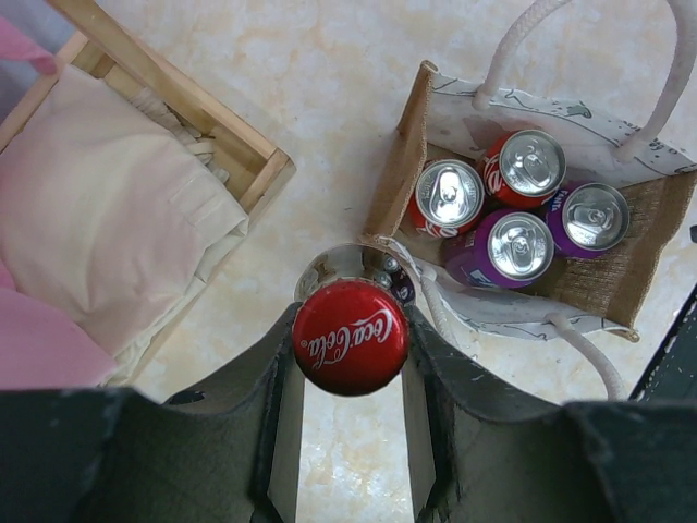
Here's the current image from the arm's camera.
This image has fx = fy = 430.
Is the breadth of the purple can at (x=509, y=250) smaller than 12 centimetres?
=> Yes
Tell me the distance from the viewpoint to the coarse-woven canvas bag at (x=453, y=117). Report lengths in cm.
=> 36.8 centimetres
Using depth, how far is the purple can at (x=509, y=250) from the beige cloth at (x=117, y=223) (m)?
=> 0.335 metres
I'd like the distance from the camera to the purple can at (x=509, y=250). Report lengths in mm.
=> 334 millimetres
